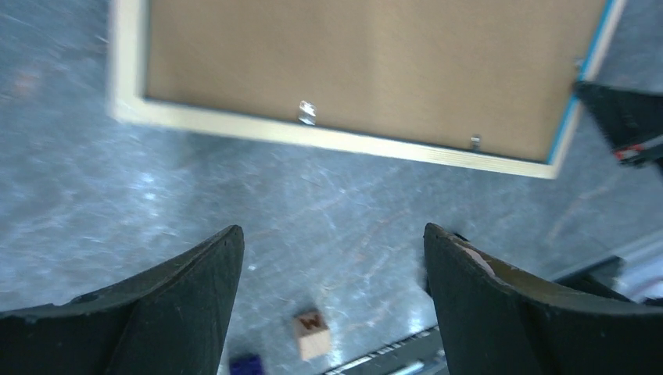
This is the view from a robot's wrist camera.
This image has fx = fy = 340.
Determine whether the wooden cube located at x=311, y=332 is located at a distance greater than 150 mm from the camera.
Yep

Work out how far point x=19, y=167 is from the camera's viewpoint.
Around 213 mm

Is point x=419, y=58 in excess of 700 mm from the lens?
Nope

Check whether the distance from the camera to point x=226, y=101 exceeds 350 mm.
Nope

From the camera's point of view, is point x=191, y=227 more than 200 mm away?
Yep

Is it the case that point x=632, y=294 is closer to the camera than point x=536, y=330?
Nope

